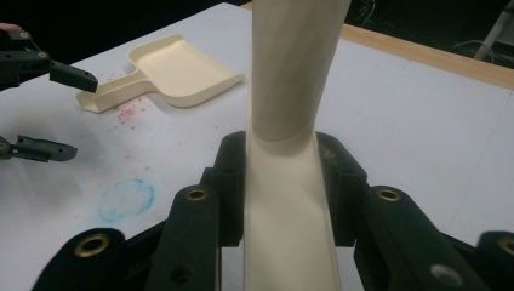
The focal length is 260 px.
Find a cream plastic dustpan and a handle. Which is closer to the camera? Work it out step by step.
Cream plastic dustpan: pixel (177, 73), depth ~ 37.6 cm
Handle: pixel (127, 87), depth ~ 32.6 cm
Compare the depths: 32.6 < 37.6
Answer: handle
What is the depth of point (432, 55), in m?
0.412
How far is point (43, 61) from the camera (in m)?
0.236
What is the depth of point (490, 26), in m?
1.284
